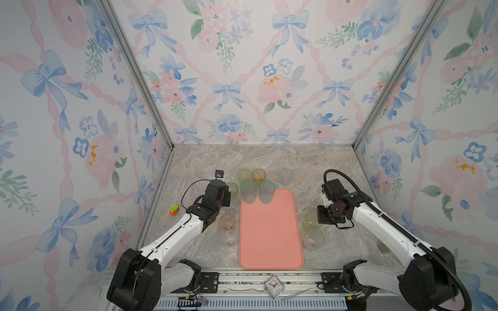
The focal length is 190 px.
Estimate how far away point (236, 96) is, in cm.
103.6
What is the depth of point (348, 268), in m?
0.680
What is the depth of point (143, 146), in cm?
98.5
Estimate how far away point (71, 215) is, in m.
0.572
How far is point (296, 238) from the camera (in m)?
0.866
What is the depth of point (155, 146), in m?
1.111
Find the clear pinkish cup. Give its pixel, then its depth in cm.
(314, 239), 85.4 cm
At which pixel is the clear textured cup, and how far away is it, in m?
(287, 174), 1.009 m
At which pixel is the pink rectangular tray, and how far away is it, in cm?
(269, 238), 86.0 cm
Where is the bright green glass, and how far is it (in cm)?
(233, 186), 96.5 cm
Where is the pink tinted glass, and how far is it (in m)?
(227, 223), 0.907 m
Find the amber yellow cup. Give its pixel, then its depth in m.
(261, 174), 1.037 m
